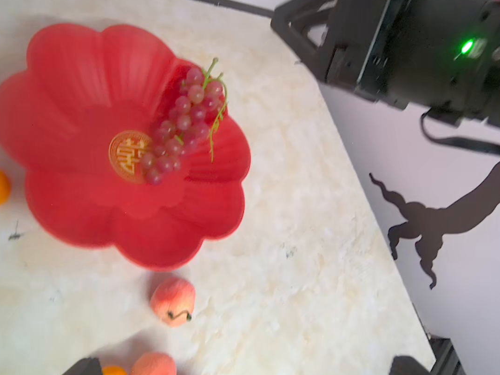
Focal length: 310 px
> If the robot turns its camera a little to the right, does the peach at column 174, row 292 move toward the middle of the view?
No.
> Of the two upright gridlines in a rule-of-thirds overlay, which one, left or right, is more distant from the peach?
Right.
